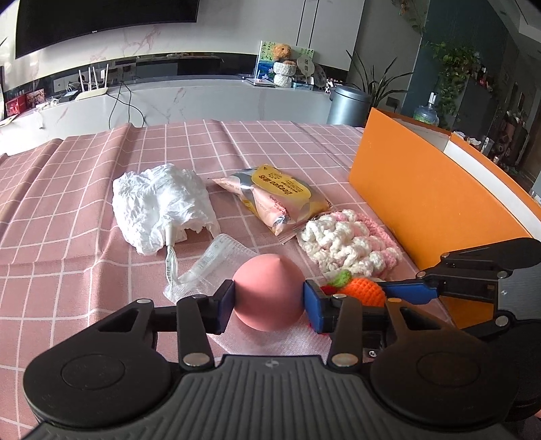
What's the range from the camera to the spot at pixel (x=313, y=81)? -> approx. 1567 mm
Estimate the camera's range to the spot at pixel (x=79, y=297). -> approx. 156 mm
In terms of distance to the camera, which is greater: the spot at pixel (x=335, y=235) or the spot at pixel (x=144, y=327)? -> the spot at pixel (x=335, y=235)
how much further is the spot at pixel (x=91, y=278) than the spot at pixel (x=452, y=291) from the cam -> approx. 35 mm
If I'm looking through this camera, how far away is the spot at pixel (x=368, y=263)? -> approx. 184 mm
